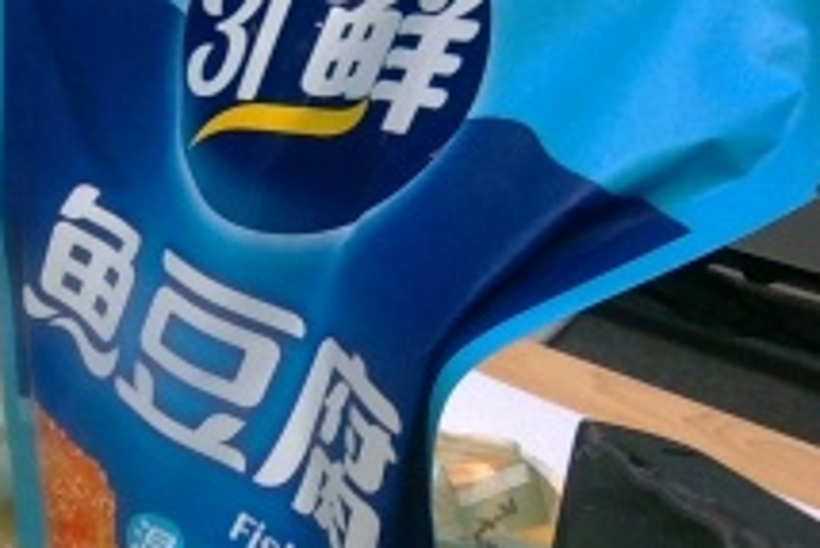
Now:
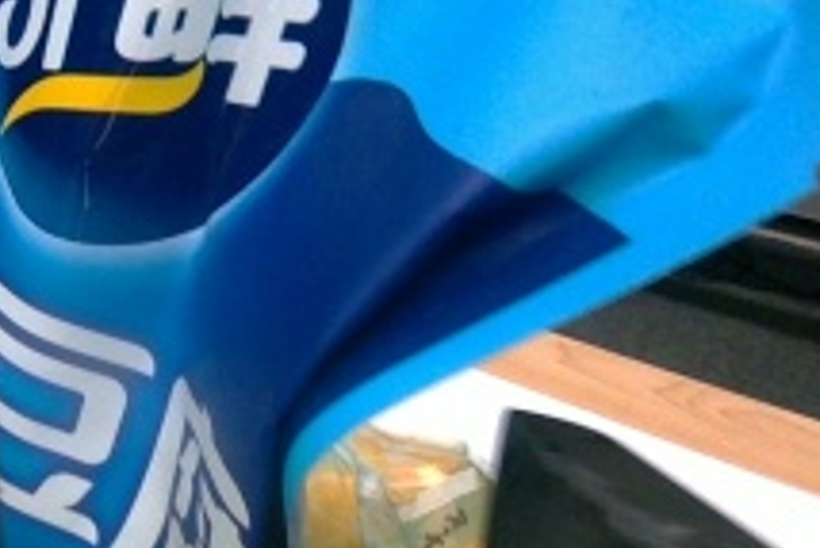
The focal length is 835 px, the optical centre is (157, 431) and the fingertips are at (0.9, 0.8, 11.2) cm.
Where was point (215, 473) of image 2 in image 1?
[367, 398]
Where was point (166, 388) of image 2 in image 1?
[314, 347]
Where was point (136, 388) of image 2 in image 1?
[287, 347]
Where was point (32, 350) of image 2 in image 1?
[207, 313]
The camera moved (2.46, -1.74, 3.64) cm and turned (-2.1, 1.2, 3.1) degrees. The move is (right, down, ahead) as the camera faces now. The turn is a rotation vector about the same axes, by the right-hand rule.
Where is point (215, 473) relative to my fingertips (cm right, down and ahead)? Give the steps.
In image 1: (367, 398)
Lens distortion: small
Corrected for the turn = (367, 398) rotated by (2.1, -1.2, -3.1) degrees = (346, 357)
Disparity in x = 346 − 215 = 131 px
Pixels from centre = 346 − 157 = 189 px
Depth = (focal length × move right − pixels from centre × move ahead) / disparity = (835 × 2.46 − 189 × 3.64) / 131 = (2054.1 − 687.96) / 131 = 1366.14 / 131 = 10.4 cm
Right of the camera = (x − centre x) × depth / focal length = (215 − 157) × 10.4 / 835 = 0.7 cm
Down from the camera = (y − centre y) × depth / focal length = (473 − 431) × 10.4 / 835 = 0.5 cm
From the fingertips = (right, down, depth) − fingertips = (0.7, 0.5, 10.4) − (0.9, 0.8, 11.2) = (-0.2, -0.3, -0.8) cm
Between the fingers? yes
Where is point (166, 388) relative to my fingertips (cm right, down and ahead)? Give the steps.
In image 1: (314, 347)
Lens distortion: small
Corrected for the turn = (314, 347) rotated by (2.1, -1.2, -3.1) degrees = (291, 308)
Disparity in x = 291 − 166 = 125 px
Pixels from centre = 291 − 157 = 134 px
Depth = (focal length × move right − pixels from centre × move ahead) / disparity = (835 × 2.46 − 134 × 3.64) / 125 = (2054.1 − 487.76) / 125 = 1566.34 / 125 = 12.5 cm
Right of the camera = (x − centre x) × depth / focal length = (166 − 157) × 12.5 / 835 = 0.1 cm
Down from the camera = (y − centre y) × depth / focal length = (388 − 431) × 12.5 / 835 = -0.6 cm
From the fingertips = (right, down, depth) − fingertips = (0.1, -0.6, 12.5) − (0.9, 0.8, 11.2) = (-0.8, -1.4, 1.3) cm
Between the fingers? no
